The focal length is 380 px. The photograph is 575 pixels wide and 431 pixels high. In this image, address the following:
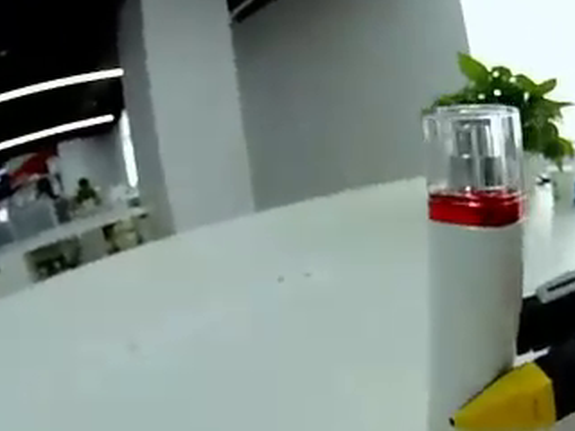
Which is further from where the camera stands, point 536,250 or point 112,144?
point 112,144

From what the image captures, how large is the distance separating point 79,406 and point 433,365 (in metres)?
0.26

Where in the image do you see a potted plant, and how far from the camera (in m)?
[516, 97], 0.734 m

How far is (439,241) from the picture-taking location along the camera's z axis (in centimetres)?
15.5

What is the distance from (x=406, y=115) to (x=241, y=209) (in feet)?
4.46

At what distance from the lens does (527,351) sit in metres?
0.18

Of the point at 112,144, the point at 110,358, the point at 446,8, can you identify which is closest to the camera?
the point at 110,358

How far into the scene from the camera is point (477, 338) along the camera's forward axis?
14.6 cm

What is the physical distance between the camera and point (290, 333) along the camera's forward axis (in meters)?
0.32

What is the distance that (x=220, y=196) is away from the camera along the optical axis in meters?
2.74

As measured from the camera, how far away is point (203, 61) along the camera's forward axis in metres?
2.58

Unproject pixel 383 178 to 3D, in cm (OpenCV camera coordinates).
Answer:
(68.5, -28.0, 269.4)

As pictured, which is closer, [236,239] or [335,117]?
[236,239]

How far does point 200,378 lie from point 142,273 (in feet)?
1.29

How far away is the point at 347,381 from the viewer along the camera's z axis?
23.6 centimetres

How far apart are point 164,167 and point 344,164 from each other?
1.35m

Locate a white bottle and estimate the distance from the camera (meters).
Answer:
(473,304), 0.146 meters

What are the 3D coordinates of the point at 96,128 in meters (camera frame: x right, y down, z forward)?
(-2.810, -1.423, 5.101)

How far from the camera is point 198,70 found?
8.402 feet

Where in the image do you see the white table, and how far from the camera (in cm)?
[155, 367], 29.2 cm
